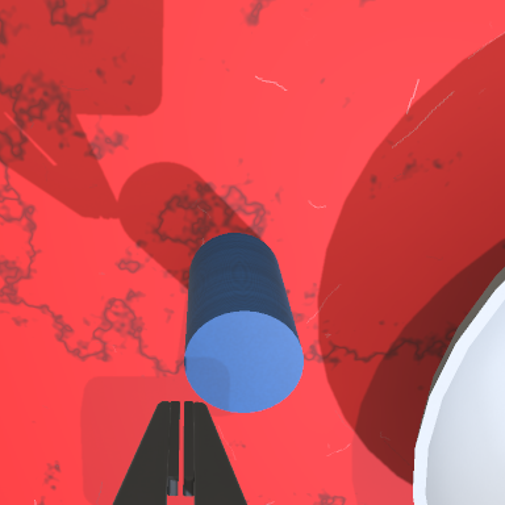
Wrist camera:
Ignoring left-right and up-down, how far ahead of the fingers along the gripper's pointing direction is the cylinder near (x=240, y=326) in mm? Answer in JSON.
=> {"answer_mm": 9}
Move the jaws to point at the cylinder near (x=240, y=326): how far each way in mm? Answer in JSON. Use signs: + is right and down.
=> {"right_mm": 12, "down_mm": -15}
